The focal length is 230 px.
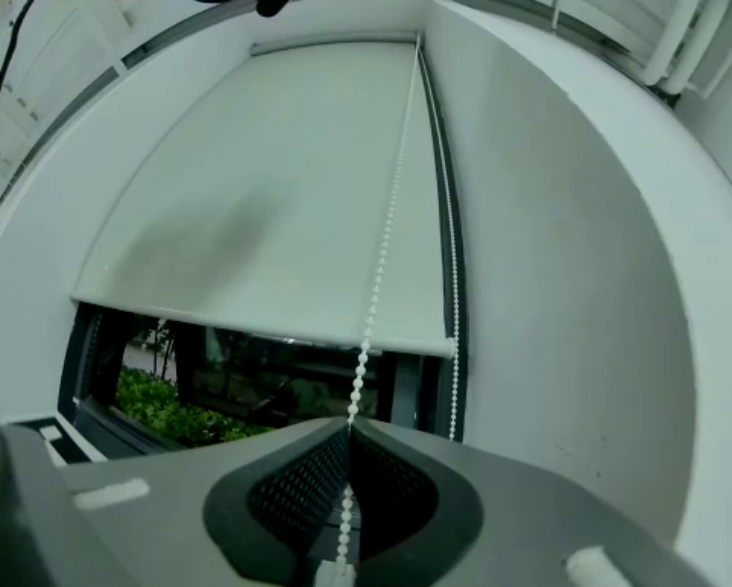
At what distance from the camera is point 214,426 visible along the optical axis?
2.092ft

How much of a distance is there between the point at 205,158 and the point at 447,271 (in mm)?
480

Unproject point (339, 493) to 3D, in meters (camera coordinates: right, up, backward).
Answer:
(-0.011, -0.091, -0.083)

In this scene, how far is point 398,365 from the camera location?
11.59 inches

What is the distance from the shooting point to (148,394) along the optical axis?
0.643m

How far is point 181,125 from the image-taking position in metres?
0.461

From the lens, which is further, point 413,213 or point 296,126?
point 296,126

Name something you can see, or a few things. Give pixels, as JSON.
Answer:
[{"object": "bead chain", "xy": [386, 248]}, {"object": "window", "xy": [248, 370]}]

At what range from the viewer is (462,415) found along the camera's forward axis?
23.0 centimetres

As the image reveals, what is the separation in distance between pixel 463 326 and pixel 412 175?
233 mm

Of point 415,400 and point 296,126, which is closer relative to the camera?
point 415,400

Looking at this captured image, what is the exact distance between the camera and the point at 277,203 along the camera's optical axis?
12.04 inches

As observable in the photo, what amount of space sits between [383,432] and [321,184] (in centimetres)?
32.9

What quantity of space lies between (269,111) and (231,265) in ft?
1.413

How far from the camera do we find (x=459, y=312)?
10.78 inches

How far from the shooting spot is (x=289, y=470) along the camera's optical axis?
0.061 meters

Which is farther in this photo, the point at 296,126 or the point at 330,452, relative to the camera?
the point at 296,126

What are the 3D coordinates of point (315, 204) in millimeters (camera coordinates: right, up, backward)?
(-69, 123, -304)
